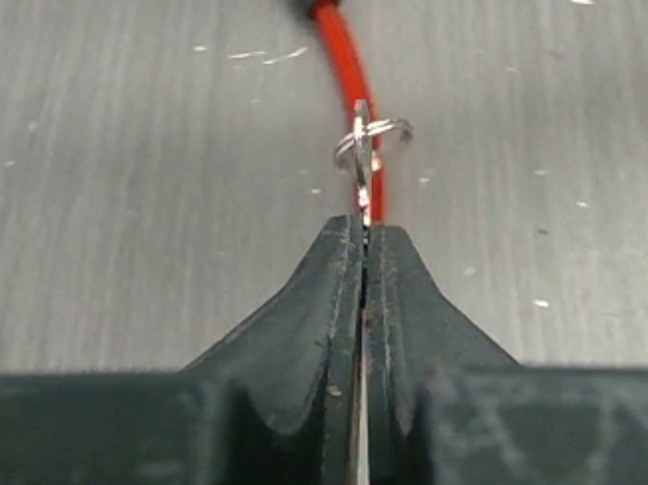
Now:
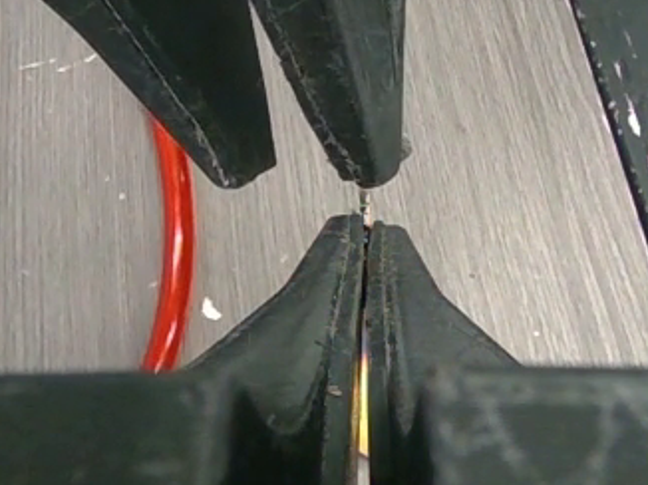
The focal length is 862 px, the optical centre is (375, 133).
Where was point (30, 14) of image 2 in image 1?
[243, 7]
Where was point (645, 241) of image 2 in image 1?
out of view
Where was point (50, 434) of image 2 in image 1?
on the gripper
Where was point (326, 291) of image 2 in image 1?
on the gripper
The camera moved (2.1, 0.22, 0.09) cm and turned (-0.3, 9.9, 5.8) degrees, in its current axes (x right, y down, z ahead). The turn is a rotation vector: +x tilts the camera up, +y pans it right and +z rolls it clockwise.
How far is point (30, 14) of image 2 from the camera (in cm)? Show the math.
In image 1: (243, 7)
Lens distortion: small
Corrected for the turn = (243, 7) rotated by (0.3, -9.9, -5.8) degrees = (72, 19)
Shift in x = 72 − 30 = 42 px
Pixels from centre = 72 − 375 = -303 px
Depth = (focal length × move right − pixels from centre × move ahead) ÷ shift = (862 × 2.1 − (-303) × 0.09) ÷ 42 = (1810.2 − (-27.27)) ÷ 42 = 1837.47 ÷ 42 = 43.7 cm
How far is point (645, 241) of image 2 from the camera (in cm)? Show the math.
In image 1: out of view, so can't triangulate
Depth by eye ≈ 37.8 cm
